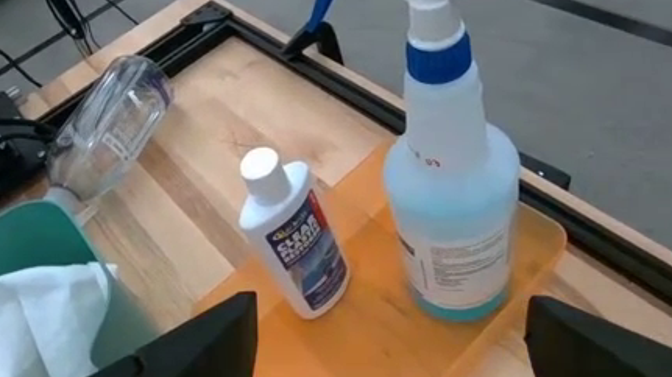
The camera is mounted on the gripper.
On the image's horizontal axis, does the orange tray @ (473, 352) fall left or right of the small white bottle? right
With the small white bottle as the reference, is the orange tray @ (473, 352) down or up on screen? down
